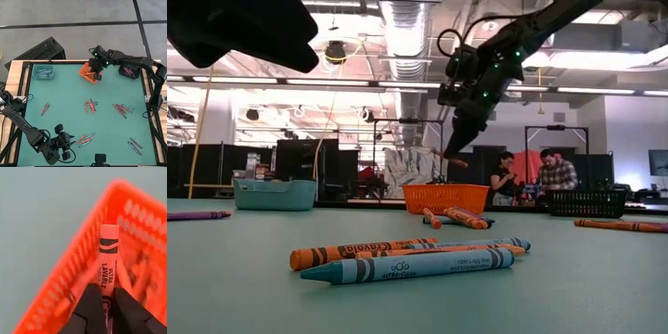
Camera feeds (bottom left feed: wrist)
1. the spot at 60,256 vs the orange-red wax crayon at 108,265, which is further away
spot at 60,256
2. Range to the spot at 31,231? [meters] Roughly is fine. Just the number.
0.23
3. The spot at 60,232 — depth? [meters] Roughly is fine. Just the number.
0.23
4. Going by depth from the camera, is the spot at 42,192 the nearer one relative to the spot at 132,298?
No.
5. Compute the depth of the spot at 16,296 in camera coordinates. [meters] Roughly is fine. Just the number.
0.22
6. What's the depth to the spot at 127,189? [meters] Roughly is fine. Just the number.
0.19
7. Using depth, how far is the spot at 127,189 from the orange-red wax crayon at 108,265? [meters] Roughly is fine. Just the number.
0.11
8. Measure how far the spot at 31,231 and the spot at 60,232 are from each other. [meters] Roughly is fine. Just the number.
0.03
